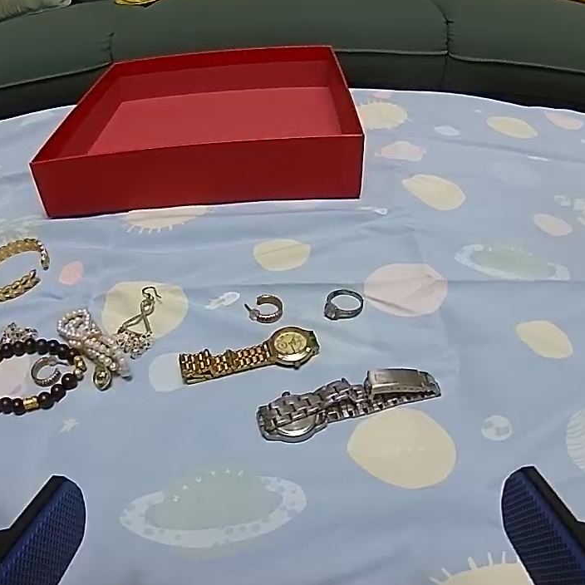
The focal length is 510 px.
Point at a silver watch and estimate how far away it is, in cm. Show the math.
Location: (290, 417)
Endpoints: (258, 425), (436, 380)
Size in the image = √((436 − 258)² + (425 − 380)²) = 184 px
Physical size ≈ 8.8 cm
Distance from the camera = focal length × physical size ÷ size in the image = 510 × 8.8 ÷ 184 = 24.4 cm
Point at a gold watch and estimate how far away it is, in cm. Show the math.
Location: (290, 346)
Endpoints: (181, 374), (316, 340)
Size in the image = √((316 − 181)² + (374 − 340)²) = 139 px
Physical size ≈ 7.0 cm
Distance from the camera = focal length × physical size ÷ size in the image = 510 × 7.0 ÷ 139 = 25.7 cm
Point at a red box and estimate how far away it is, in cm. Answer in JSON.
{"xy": [244, 125], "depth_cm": 45.4}
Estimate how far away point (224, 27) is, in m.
0.912
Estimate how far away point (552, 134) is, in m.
0.436
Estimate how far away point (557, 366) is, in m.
0.241
